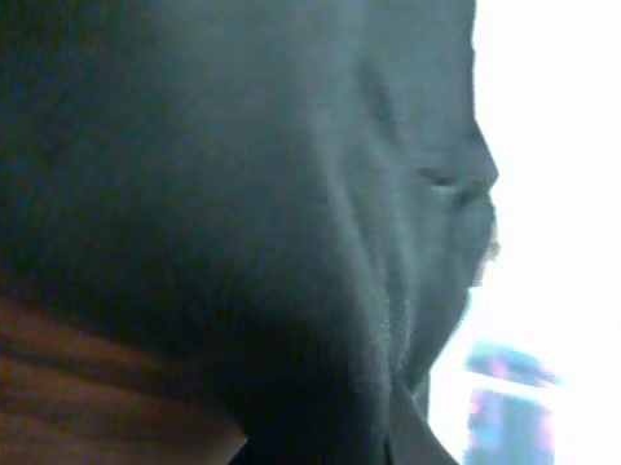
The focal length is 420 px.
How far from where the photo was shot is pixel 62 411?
0.092 metres

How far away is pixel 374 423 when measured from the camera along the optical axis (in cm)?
6.5

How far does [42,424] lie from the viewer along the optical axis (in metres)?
0.089

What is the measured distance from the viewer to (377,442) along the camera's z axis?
0.059m

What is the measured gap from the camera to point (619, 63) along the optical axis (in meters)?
0.381

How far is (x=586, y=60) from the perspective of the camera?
38.4 centimetres

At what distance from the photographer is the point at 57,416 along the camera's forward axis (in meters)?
0.091
